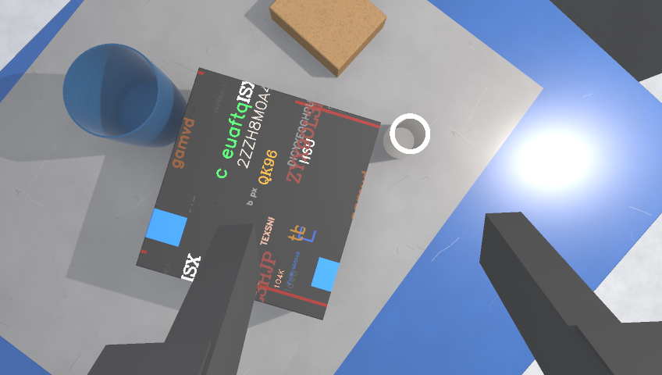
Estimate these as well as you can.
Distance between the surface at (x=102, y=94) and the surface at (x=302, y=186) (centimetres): 17.8 cm
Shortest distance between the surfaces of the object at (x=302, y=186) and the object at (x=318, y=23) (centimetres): 4.1 cm
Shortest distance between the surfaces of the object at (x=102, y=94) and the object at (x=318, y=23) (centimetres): 10.0 cm
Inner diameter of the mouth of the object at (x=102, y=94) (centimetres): 6.3 cm
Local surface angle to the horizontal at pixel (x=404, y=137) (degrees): 0°
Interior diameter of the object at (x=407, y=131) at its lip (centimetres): 2.5 cm
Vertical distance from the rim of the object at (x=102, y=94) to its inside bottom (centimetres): 7.2 cm
